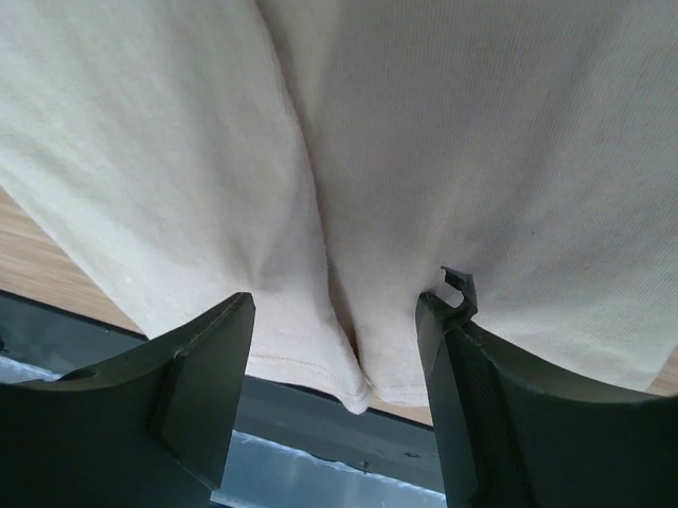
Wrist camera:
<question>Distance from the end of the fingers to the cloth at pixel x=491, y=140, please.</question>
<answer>0.078 meters</answer>
